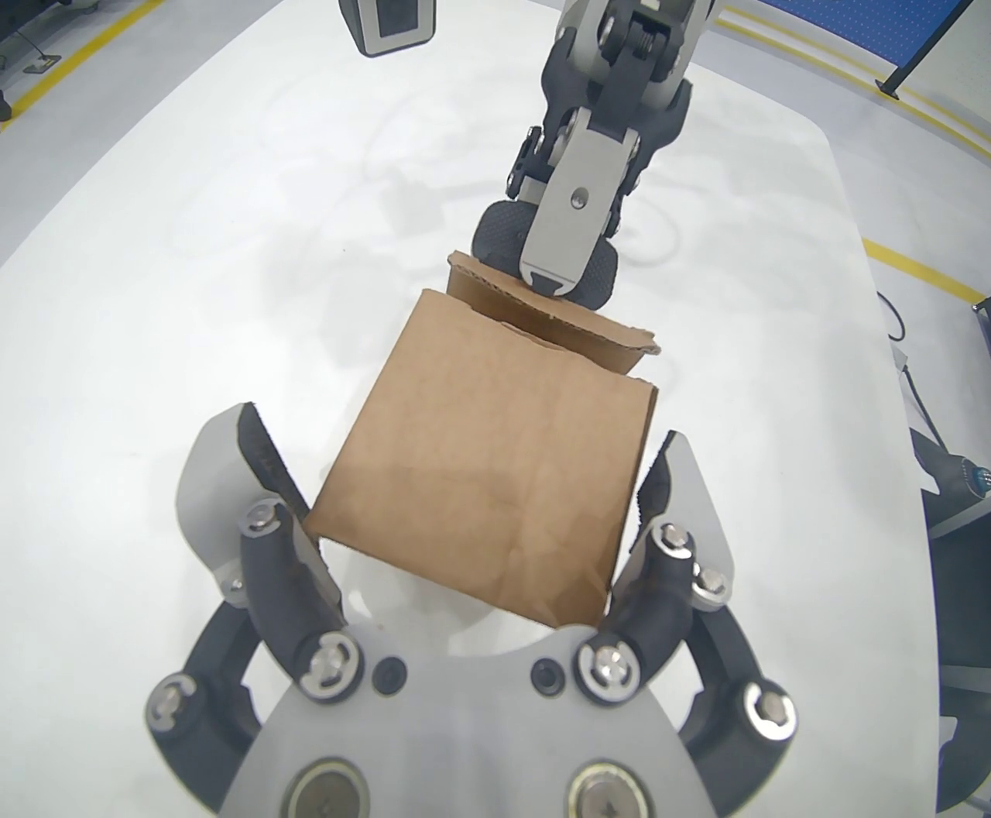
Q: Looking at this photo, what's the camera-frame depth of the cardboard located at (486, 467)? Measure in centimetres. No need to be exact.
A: about 10 cm
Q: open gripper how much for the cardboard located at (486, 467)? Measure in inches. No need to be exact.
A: about 3 in
